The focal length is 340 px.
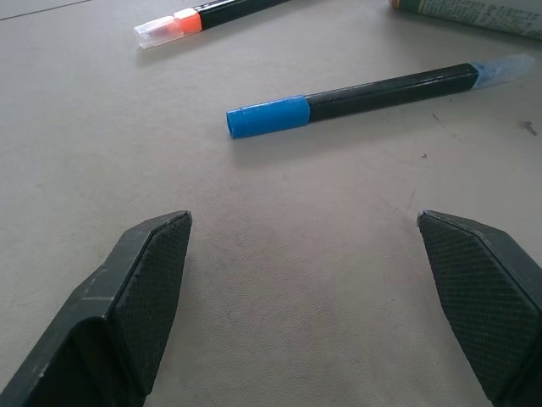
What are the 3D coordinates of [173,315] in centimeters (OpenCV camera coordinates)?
(-2.7, 2.9, 9.0)

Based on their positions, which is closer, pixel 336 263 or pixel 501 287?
pixel 501 287

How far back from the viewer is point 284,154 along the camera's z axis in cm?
12.7

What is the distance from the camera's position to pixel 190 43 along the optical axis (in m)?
0.165

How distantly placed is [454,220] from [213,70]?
0.392ft

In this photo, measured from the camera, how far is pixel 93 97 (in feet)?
0.464

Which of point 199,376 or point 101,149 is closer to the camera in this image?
point 199,376

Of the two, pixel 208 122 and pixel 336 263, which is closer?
pixel 336 263

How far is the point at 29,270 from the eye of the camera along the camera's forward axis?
9.9 centimetres

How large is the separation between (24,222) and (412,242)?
0.125 meters

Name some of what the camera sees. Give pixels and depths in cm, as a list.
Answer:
- blue-ended pen (365, 95): 13.4 cm

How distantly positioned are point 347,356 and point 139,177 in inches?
3.51

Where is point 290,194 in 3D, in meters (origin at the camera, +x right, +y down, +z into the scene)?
(0.007, -0.004, 0.116)

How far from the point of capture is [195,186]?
0.386 feet

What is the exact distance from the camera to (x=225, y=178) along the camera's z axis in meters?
0.120

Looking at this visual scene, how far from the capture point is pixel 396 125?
0.448 ft

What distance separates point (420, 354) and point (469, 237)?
34 millimetres

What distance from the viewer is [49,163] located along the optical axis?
0.398 ft
